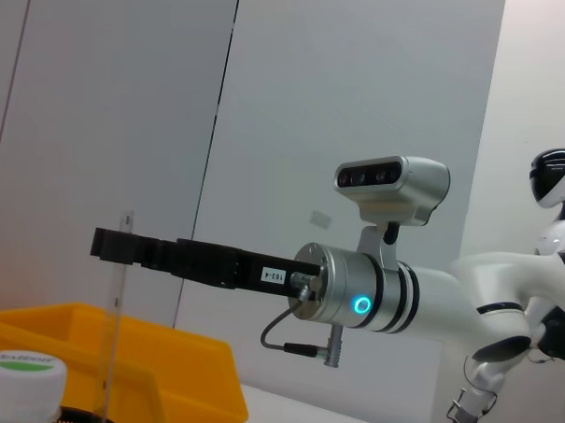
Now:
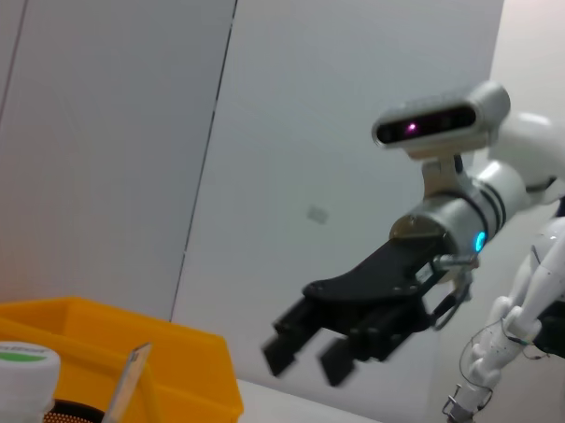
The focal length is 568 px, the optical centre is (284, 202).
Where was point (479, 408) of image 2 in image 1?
[484, 413]
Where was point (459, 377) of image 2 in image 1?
[463, 381]
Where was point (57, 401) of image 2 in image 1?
[63, 410]
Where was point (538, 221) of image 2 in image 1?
[541, 224]
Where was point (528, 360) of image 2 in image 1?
[533, 364]
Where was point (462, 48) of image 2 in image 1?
[464, 51]
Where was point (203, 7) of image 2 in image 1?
[204, 12]
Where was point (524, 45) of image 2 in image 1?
[525, 48]
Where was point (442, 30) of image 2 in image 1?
[444, 34]
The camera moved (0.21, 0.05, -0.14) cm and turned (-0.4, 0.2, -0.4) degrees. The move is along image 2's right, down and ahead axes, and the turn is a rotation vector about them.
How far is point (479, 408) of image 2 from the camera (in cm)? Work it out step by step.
In image 1: (484, 413)
Lens distortion: small
Corrected for the turn = (484, 413) rotated by (0.4, -0.2, 0.4) degrees = (480, 410)
Shift in y = 410 − 408 = 2 px, too small to triangulate
Depth ≈ 184.0 cm
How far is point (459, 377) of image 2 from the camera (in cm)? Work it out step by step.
In image 1: (463, 381)
Lens distortion: small
Corrected for the turn = (463, 381) rotated by (0.4, -0.2, 0.4) degrees = (459, 378)
Shift in y = 378 − 377 = 1 px, too small to triangulate
Depth ≈ 219.8 cm
